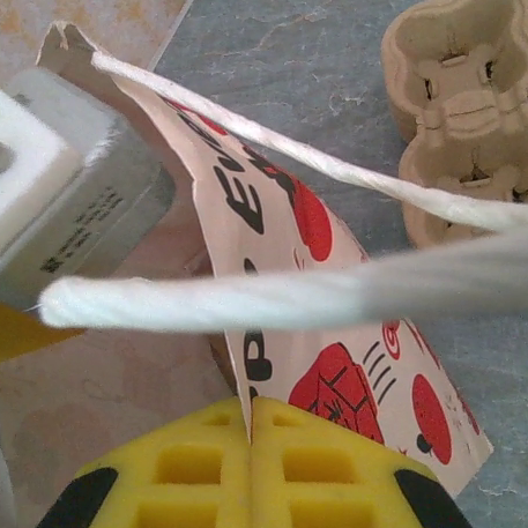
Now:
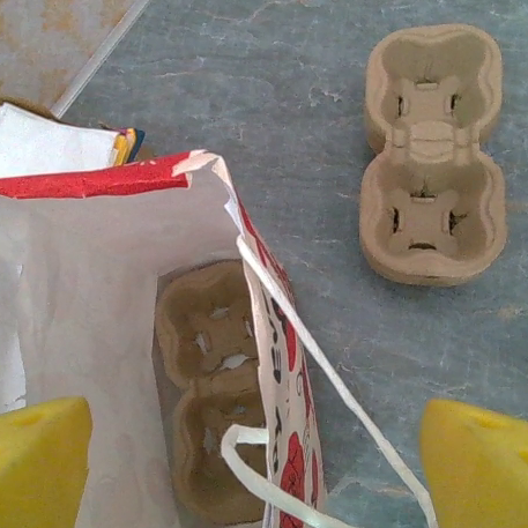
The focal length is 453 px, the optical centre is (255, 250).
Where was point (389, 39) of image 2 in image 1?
[400, 20]
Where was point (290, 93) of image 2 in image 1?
[309, 107]
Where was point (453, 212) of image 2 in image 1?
[516, 189]
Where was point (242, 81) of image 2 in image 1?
[258, 108]
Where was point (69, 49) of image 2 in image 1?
hidden
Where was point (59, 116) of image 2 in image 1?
hidden
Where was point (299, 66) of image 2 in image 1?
[315, 79]
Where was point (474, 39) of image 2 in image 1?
out of view
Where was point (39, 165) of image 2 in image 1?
hidden
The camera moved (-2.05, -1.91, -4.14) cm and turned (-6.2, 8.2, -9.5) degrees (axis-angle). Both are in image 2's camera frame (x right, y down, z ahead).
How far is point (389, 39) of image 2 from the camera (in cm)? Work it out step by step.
Same point in image 1: (400, 20)
Lens distortion: small
With the camera's turn undone = (400, 20) rotated by (6.2, -8.2, 9.5) degrees = (378, -11)
Disparity in y = -11 - 39 = -50 px
Pixels from centre = -11 - 250 = -261 px
Depth = (focal length * move down - pixels from centre * move ahead) / disparity = (453 * (-1.91) - (-261) * (-4.14)) / (-50) = (-865.23 - 1080.54) / (-50) = -1945.77 / (-50) = 38.9 cm
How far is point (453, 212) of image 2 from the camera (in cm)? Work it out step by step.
Same point in image 1: (516, 189)
Lens distortion: small
With the camera's turn undone = (516, 189) rotated by (6.2, -8.2, 9.5) degrees = (449, 181)
Disparity in y = 181 - 212 = -31 px
Pixels from centre = 181 - 250 = -69 px
Depth = (focal length * move down - pixels from centre * move ahead) / disparity = (453 * (-1.91) - (-69) * (-4.14)) / (-31) = (-865.23 - 285.66) / (-31) = -1150.89 / (-31) = 37.1 cm
